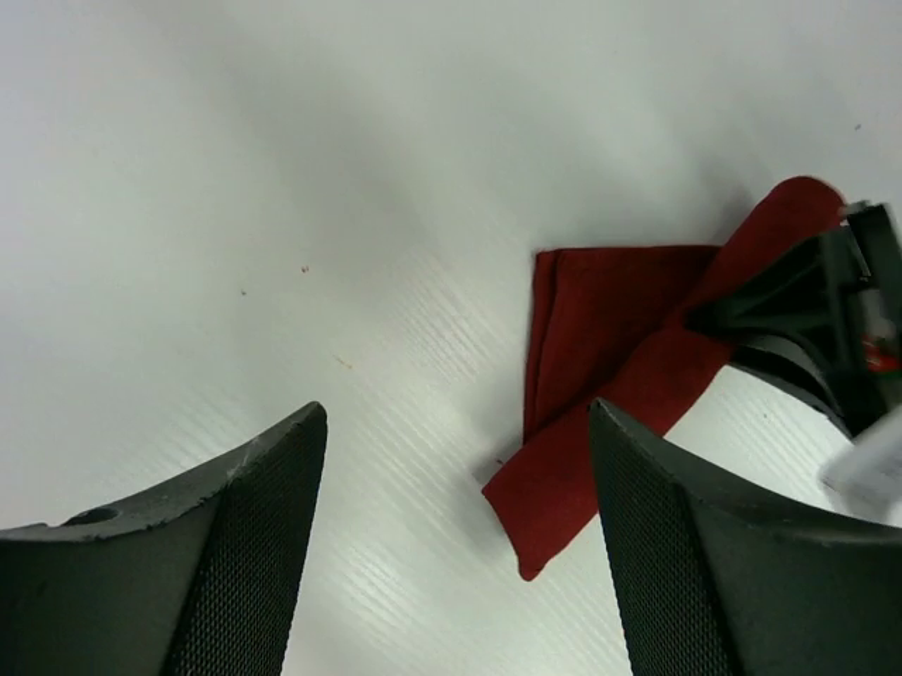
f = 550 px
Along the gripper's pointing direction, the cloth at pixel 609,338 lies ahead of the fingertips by 116 mm.
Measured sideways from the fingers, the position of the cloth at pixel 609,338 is 86 mm to the right.
